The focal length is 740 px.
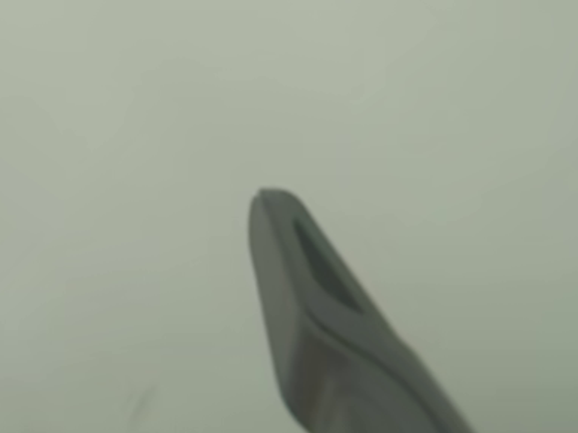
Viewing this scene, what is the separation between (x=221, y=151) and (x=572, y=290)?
249 millimetres

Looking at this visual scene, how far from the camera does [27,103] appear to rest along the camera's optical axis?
48.6cm

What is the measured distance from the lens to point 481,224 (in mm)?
541

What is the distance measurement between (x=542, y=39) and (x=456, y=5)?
55 mm

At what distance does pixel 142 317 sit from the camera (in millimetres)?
550

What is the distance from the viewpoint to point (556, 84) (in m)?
0.510

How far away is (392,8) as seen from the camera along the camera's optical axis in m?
0.486

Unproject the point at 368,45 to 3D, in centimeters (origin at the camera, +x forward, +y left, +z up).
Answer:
(49.3, -4.5, 10.4)

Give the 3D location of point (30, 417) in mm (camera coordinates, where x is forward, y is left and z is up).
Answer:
(575, 205, -165)

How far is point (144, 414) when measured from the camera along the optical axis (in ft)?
1.905

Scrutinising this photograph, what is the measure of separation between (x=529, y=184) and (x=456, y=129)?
0.196ft

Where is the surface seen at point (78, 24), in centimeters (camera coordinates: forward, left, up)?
(47.2, 13.3, 12.5)

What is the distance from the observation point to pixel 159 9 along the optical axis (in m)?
0.474

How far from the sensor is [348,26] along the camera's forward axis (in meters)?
0.487

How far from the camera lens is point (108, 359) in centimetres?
56.1
